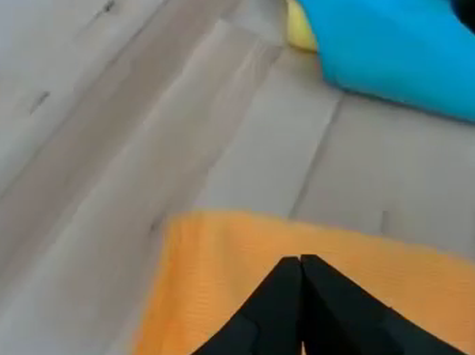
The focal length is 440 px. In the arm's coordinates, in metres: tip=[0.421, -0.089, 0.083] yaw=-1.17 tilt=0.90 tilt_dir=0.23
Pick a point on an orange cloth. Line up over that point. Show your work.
Orange cloth: at (422, 278)
Spot straight below the gripper: (237, 349)
Gap right in the image ≈ 0.069 m
Gap up in the image ≈ 0.024 m
Image right, in the arm's axes = (cos(yaw), sin(yaw)) = (cos(-1.17), sin(-1.17)) = (0.390, -0.921)
Image up, in the arm's axes = (-sin(yaw), cos(yaw)) = (0.921, 0.390)
Move = gap right × image right + gap up × image up = 0.069 × (0.390, -0.921) + 0.024 × (0.921, 0.390) = (0.049, -0.054) m
Target = tip + move = (0.421, -0.089) + (0.049, -0.054) = (0.470, -0.143) m
Length of the move = √(0.049² + (-0.054)²) = 0.073 m
Lined up to begin with (within 0.02 m)? 0.073 ≥ 0.02, so no
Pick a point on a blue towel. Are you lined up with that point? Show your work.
Blue towel: at (402, 53)
Spot straight below the gripper: (237, 349)
Gap right in the image ≈ 0.088 m
Gap up in the image ≈ 0.164 m
Image right, in the arm's axes = (cos(yaw), sin(yaw)) = (cos(-1.17), sin(-1.17)) = (0.390, -0.921)
Image up, in the arm's axes = (-sin(yaw), cos(yaw)) = (0.921, 0.390)
Move = gap right × image right + gap up × image up = 0.088 × (0.390, -0.921) + 0.164 × (0.921, 0.390) = (0.185, -0.017) m
Target = tip + move = (0.421, -0.089) + (0.185, -0.017) = (0.606, -0.106) m
Length of the move = √(0.185² + (-0.017)²) = 0.186 m
Lined up (within 0.02 m)? 0.186 ≥ 0.02, so no
